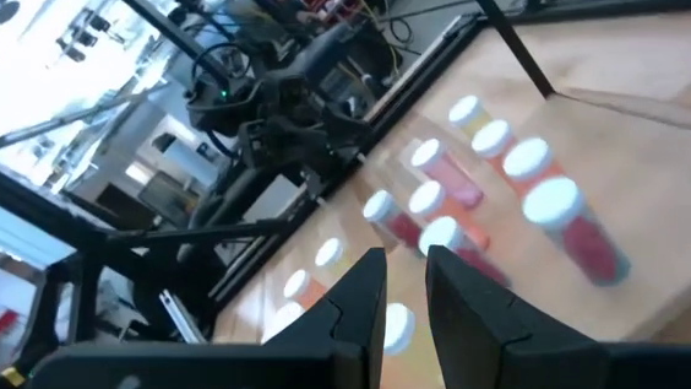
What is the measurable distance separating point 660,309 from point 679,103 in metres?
0.208

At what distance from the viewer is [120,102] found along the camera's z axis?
4.056m

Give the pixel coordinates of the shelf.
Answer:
[403, 298]

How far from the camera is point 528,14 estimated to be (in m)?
0.551

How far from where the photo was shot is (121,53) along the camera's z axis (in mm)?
4015

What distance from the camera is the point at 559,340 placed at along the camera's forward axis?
0.055 metres

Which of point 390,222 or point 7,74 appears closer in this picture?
point 390,222

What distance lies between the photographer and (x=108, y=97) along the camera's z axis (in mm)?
4045

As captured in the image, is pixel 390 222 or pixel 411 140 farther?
pixel 411 140

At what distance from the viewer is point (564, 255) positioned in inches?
9.01

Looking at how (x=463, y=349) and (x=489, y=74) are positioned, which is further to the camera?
(x=489, y=74)

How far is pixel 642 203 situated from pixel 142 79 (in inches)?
183.78

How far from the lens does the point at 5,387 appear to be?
62.8 cm

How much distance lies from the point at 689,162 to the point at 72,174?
4.903 meters

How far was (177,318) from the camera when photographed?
0.667 meters

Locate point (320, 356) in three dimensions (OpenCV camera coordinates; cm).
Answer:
(-0.2, 1.4, 3.3)

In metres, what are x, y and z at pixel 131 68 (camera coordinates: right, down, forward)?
(-2.191, -1.295, 4.053)

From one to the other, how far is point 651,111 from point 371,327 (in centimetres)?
36.2
